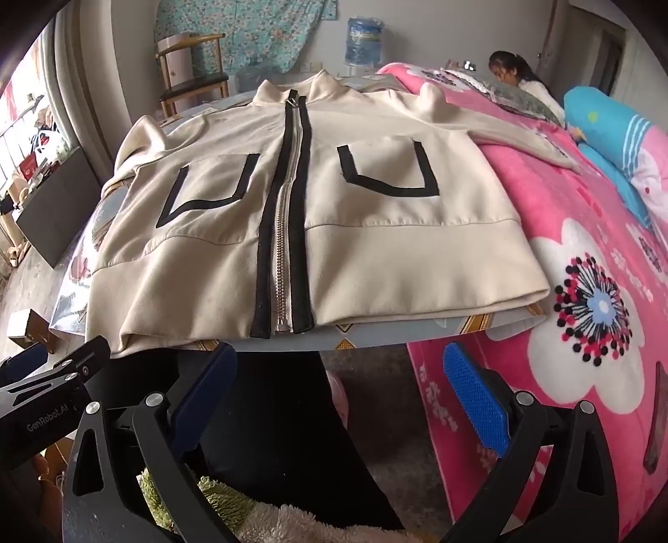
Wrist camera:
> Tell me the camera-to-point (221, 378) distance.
From the lens, point (221, 378) is about 3.3 inches away.
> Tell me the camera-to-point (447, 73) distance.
From the lens, point (447, 73) is about 25.5 inches away.
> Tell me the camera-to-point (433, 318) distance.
From the lens, point (433, 318) is about 7.0 inches away.
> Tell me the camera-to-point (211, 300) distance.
From the lens, point (211, 300) is about 6.5 inches away.
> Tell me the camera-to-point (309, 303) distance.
From the lens, point (309, 303) is about 6.8 inches away.
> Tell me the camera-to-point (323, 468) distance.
From the lens, point (323, 468) is about 6.3 inches away.
